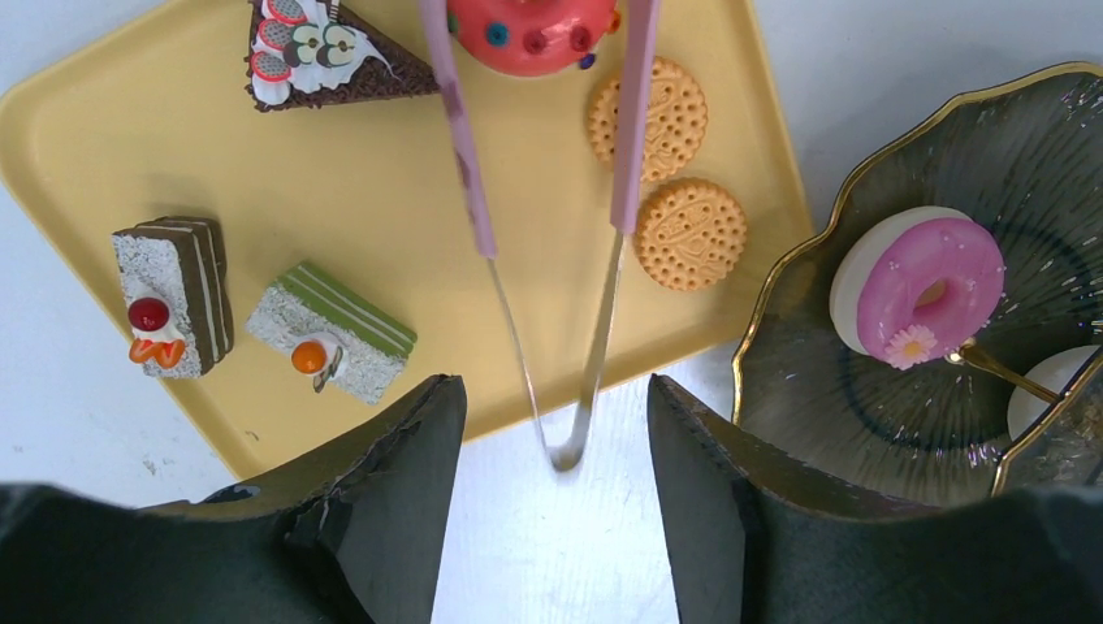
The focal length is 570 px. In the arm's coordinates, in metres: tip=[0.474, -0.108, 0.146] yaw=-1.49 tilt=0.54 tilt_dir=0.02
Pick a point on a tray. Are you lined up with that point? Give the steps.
Tray: pixel (139, 142)
Where the gripper would land: (547, 270)
Error right in the picture: about -0.176 m
Error up in the picture: about 0.057 m
Picture right, in the arm's axes = (cos(yaw), sin(yaw)) = (cos(-1.49), sin(-1.49)) = (0.081, -0.997)
Picture up, in the arm's axes = (-sin(yaw), cos(yaw)) = (0.997, 0.081)
Move = error right * picture right + error up * picture up = -0.176 * (0.081, -0.997) + 0.057 * (0.997, 0.081) = (0.043, 0.180) m
New position = tip + move = (0.474, -0.108) + (0.043, 0.180) = (0.517, 0.072) m
Length of the move = sqrt(0.043^2 + 0.180^2) = 0.185 m
Lined up (within 0.02 m)? 0.185 >= 0.02, so no
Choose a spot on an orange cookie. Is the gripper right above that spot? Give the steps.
Orange cookie: pixel (691, 233)
Where the gripper would land: (547, 270)
Error right in the picture: about 0.063 m
Error up in the picture: about 0.020 m
Picture right, in the arm's axes = (cos(yaw), sin(yaw)) = (cos(-1.49), sin(-1.49)) = (0.081, -0.997)
Picture up, in the arm's axes = (-sin(yaw), cos(yaw)) = (0.997, 0.081)
Move = error right * picture right + error up * picture up = 0.063 * (0.081, -0.997) + 0.020 * (0.997, 0.081) = (0.025, -0.061) m
New position = tip + move = (0.474, -0.108) + (0.025, -0.061) = (0.499, -0.169) m
Length of the move = sqrt(0.025^2 + (-0.061)^2) = 0.066 m
Lined up (within 0.02 m)? 0.066 >= 0.02, so no
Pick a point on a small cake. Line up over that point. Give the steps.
Small cake: pixel (171, 250)
Where the gripper would land: (547, 270)
Error right in the picture: about -0.150 m
Error up in the picture: about 0.017 m
Picture right, in the arm's axes = (cos(yaw), sin(yaw)) = (cos(-1.49), sin(-1.49)) = (0.081, -0.997)
Picture up, in the arm's axes = (-sin(yaw), cos(yaw)) = (0.997, 0.081)
Move = error right * picture right + error up * picture up = -0.150 * (0.081, -0.997) + 0.017 * (0.997, 0.081) = (0.005, 0.151) m
New position = tip + move = (0.474, -0.108) + (0.005, 0.151) = (0.479, 0.043) m
Length of the move = sqrt(0.005^2 + 0.151^2) = 0.151 m
Lined up before moving (within 0.02 m)? 0.151 >= 0.02, so no
